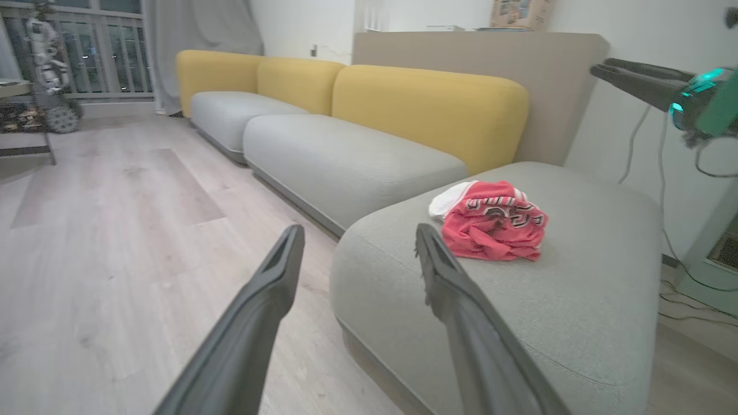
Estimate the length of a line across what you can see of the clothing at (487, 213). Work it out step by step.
Physical size ≈ 14.1 cm
Opposite edges: (487, 259), (488, 182)
Size in the image = √((488 - 487)² + (259 - 182)²) = 77 px
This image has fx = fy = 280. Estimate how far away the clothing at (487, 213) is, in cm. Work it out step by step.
Distance from the camera = focal length × physical size / size in the image = 280 × 14.1 / 77 = 51.3 cm
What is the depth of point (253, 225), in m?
1.216
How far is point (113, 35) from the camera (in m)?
2.698
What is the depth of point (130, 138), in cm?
215.2
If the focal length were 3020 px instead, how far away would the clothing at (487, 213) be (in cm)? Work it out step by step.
Distance from the camera = focal length × physical size / size in the image = 3020 × 14.1 / 77 = 553.0 cm
